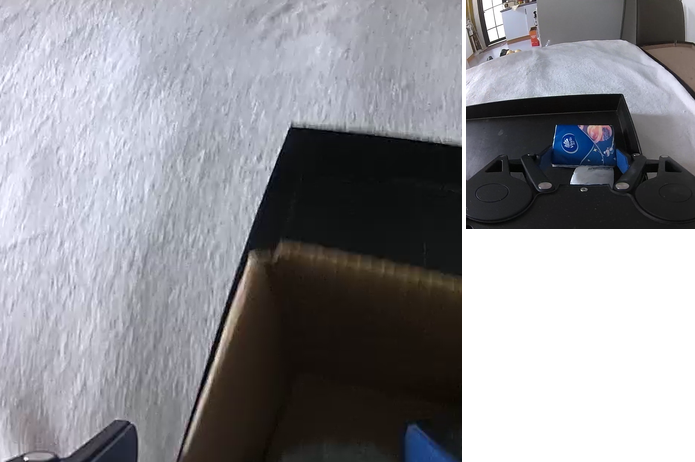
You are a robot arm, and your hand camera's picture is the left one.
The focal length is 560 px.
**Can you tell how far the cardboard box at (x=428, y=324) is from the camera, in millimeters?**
Roughly 164 mm from the viewpoint.

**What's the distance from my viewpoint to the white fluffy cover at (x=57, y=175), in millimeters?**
Roughly 362 mm from the viewpoint.

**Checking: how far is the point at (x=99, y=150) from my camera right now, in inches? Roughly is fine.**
Looks like 14 in.

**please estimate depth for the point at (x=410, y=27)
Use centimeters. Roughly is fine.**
That's 38 cm.

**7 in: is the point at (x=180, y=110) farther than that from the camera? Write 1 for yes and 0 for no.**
1

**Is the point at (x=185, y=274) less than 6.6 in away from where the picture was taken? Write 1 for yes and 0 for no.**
0

